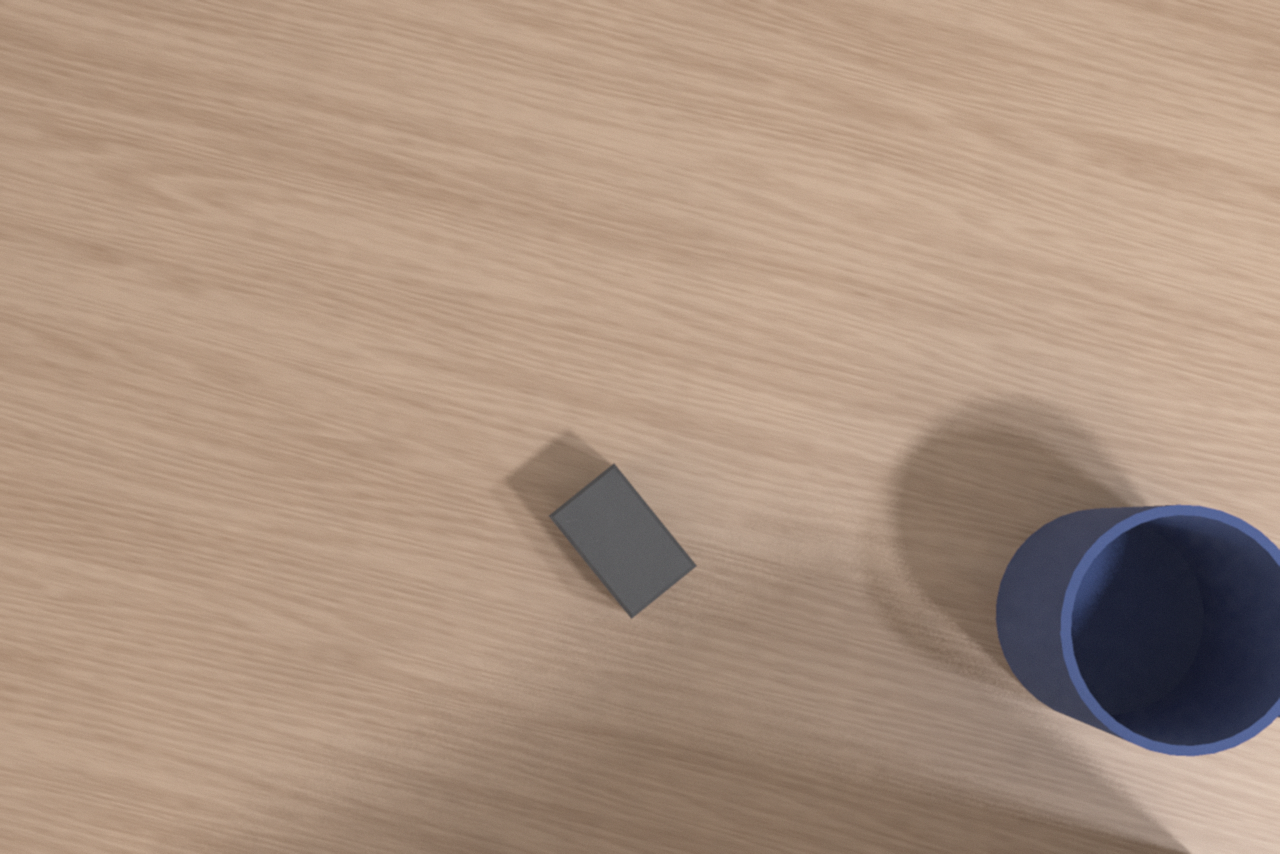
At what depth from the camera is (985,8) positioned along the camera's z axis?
2.016ft

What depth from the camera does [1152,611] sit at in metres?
0.60

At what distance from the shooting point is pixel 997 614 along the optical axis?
1.967 ft

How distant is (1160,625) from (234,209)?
34.4 cm

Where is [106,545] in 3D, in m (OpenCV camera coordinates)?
(-0.180, 0.040, 0.601)

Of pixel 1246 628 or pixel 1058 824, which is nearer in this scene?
pixel 1246 628

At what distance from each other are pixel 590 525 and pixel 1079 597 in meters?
0.17

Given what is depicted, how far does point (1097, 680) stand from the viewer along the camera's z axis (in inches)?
23.52

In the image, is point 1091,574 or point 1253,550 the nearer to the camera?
point 1253,550

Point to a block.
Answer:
[622,541]

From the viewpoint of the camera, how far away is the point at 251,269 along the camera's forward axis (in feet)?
1.99

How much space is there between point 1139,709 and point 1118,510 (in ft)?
0.28

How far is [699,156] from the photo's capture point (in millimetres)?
610

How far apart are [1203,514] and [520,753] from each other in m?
0.23

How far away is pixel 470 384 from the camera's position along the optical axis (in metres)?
0.60

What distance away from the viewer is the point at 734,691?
23.62 inches

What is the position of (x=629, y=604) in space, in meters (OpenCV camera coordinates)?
(-0.003, 0.057, 0.569)

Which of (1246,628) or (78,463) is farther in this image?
(78,463)
